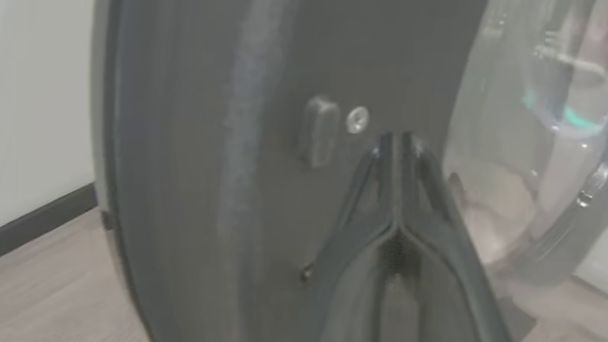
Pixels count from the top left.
* **measured depth of the spot at column 106, row 311:** 79.2 centimetres.
* **depth of the spot at column 15, row 81:** 78.1 centimetres.
* **depth reading for the spot at column 16, row 315:** 80.0 centimetres.
